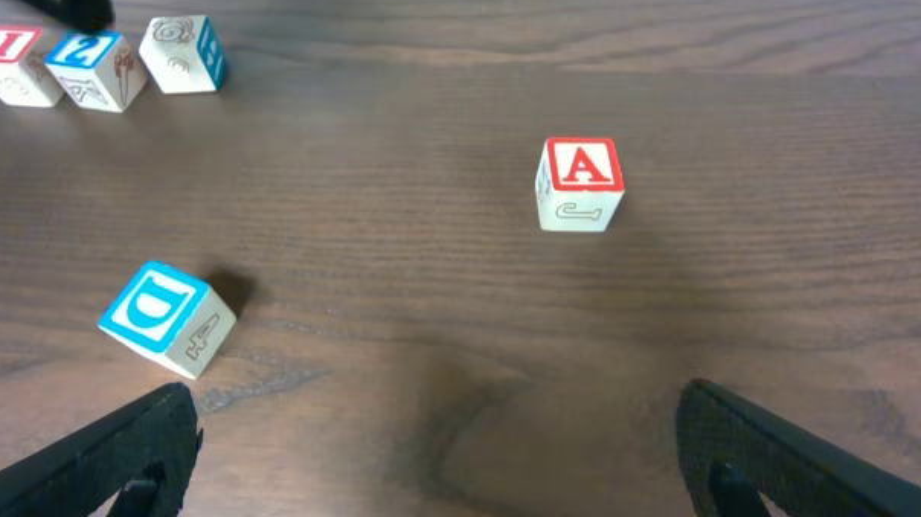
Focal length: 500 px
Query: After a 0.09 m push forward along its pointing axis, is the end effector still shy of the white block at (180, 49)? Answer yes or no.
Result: Yes
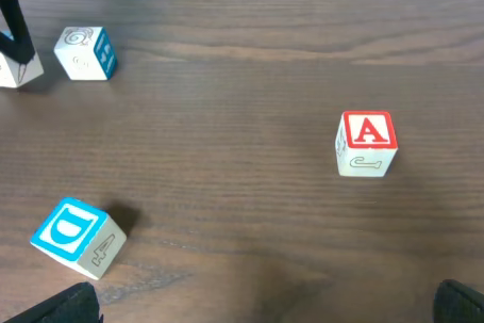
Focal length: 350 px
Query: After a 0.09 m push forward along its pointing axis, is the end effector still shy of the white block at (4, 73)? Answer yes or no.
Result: Yes
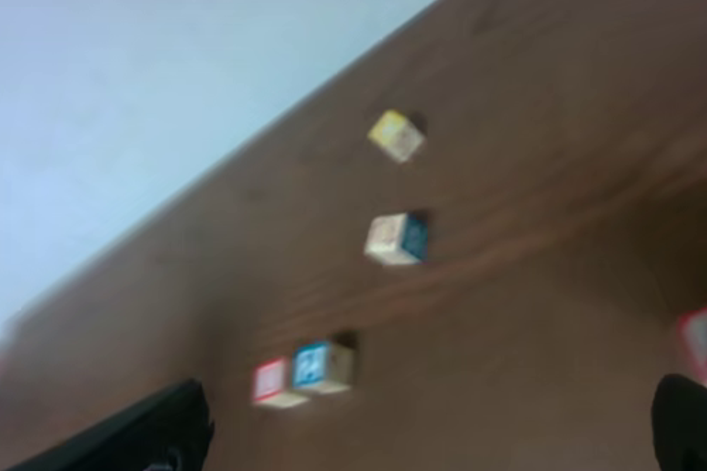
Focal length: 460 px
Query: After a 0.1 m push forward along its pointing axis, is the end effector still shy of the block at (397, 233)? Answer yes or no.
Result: Yes
